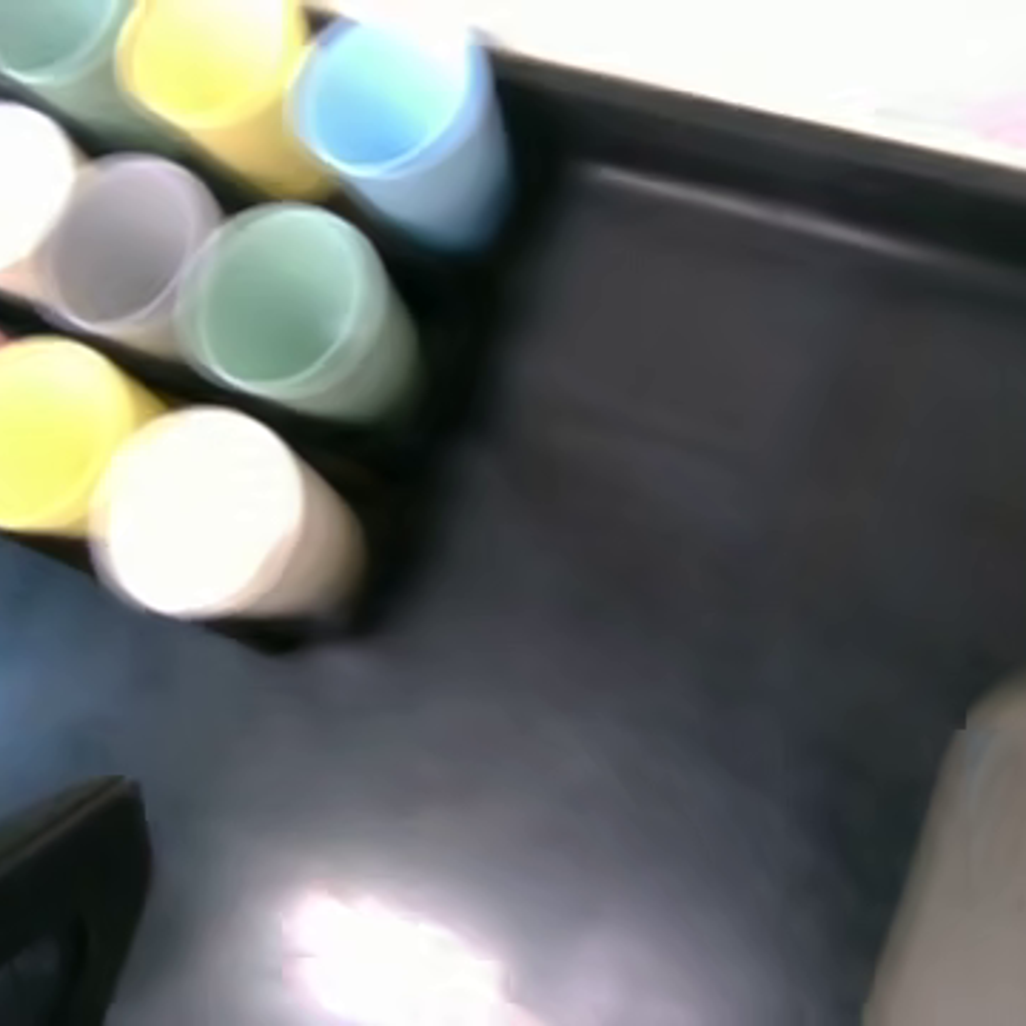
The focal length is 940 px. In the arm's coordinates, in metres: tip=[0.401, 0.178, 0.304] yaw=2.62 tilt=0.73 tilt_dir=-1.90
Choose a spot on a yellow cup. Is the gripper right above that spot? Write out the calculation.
Yellow cup: pixel (47, 408)
Where the gripper would land: (715, 763)
Gap right in the image ≈ -0.257 m
Gap up in the image ≈ 0.129 m
Image right, in the arm's axes = (cos(yaw), sin(yaw)) = (cos(2.62), sin(2.62)) = (-0.867, 0.498)
Image up, in the arm's axes = (-sin(yaw), cos(yaw)) = (-0.498, -0.867)
Move = gap right * image right + gap up * image up = -0.257 * (-0.867, 0.498) + 0.129 * (-0.498, -0.867) = (0.159, -0.240) m
Target = tip + move = (0.401, 0.178) + (0.159, -0.240) = (0.560, -0.062) m
Distance to move = sqrt(0.159^2 + (-0.240)^2) = 0.288 m
Lined up (within 0.02 m)? 0.288 >= 0.02, so no
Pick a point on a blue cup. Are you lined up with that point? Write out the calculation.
Blue cup: pixel (394, 112)
Where the gripper would land: (715, 763)
Gap right in the image ≈ -0.125 m
Gap up in the image ≈ 0.251 m
Image right, in the arm's axes = (cos(yaw), sin(yaw)) = (cos(2.62), sin(2.62)) = (-0.867, 0.498)
Image up, in the arm's axes = (-sin(yaw), cos(yaw)) = (-0.498, -0.867)
Move = gap right * image right + gap up * image up = -0.125 * (-0.867, 0.498) + 0.251 * (-0.498, -0.867) = (-0.017, -0.280) m
Target = tip + move = (0.401, 0.178) + (-0.017, -0.280) = (0.384, -0.102) m
Distance to move = sqrt((-0.017)^2 + (-0.280)^2) = 0.281 m
Lined up (within 0.02 m)? 0.281 >= 0.02, so no
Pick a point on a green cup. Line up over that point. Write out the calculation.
Green cup: pixel (294, 323)
Where the gripper would land: (715, 763)
Gap right in the image ≈ -0.162 m
Gap up in the image ≈ 0.165 m
Image right, in the arm's axes = (cos(yaw), sin(yaw)) = (cos(2.62), sin(2.62)) = (-0.867, 0.498)
Image up, in the arm's axes = (-sin(yaw), cos(yaw)) = (-0.498, -0.867)
Move = gap right * image right + gap up * image up = -0.162 * (-0.867, 0.498) + 0.165 * (-0.498, -0.867) = (0.058, -0.224) m
Target = tip + move = (0.401, 0.178) + (0.058, -0.224) = (0.459, -0.046) m
Distance to move = sqrt(0.058^2 + (-0.224)^2) = 0.231 m
Lined up before moving (within 0.02 m)? 0.231 >= 0.02, so no
